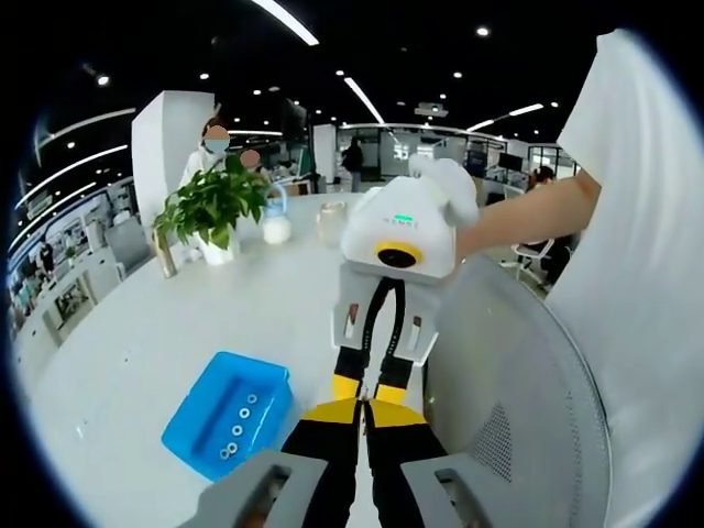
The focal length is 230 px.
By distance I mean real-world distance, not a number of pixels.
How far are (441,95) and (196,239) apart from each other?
4722 millimetres

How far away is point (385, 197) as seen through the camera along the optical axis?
0.125 metres

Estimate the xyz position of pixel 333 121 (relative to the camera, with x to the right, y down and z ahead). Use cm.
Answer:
(-74.2, -392.9, 446.2)

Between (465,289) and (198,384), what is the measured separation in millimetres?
406

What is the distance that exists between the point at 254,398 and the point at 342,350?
20.2 cm

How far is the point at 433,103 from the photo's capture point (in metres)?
3.471

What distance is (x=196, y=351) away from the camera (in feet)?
1.100

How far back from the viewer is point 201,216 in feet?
1.648

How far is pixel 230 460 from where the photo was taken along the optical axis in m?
0.185

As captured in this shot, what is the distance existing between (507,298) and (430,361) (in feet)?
0.515

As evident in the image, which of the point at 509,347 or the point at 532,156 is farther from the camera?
the point at 532,156

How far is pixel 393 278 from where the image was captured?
0.178 meters

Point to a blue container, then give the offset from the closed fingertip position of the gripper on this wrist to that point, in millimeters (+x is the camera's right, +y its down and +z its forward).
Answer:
(224, 413), offset (-196, 115, 127)

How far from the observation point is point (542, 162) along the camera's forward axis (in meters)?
3.488

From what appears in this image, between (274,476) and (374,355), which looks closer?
(274,476)

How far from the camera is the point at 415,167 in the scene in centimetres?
13.5

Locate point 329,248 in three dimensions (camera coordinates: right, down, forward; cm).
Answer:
(-11.0, -12.0, 70.9)

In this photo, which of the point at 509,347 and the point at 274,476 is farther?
the point at 509,347
